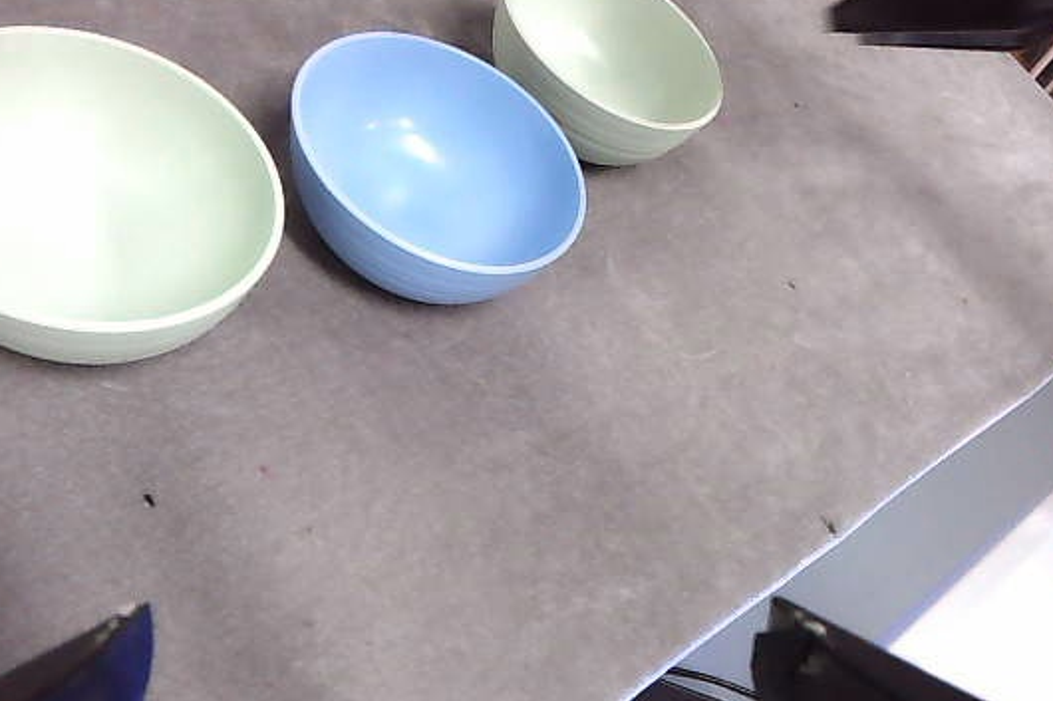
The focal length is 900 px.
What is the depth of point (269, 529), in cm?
33.2
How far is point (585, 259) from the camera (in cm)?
48.0
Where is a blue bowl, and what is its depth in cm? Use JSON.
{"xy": [438, 179], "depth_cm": 44.8}
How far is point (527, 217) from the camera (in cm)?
42.5
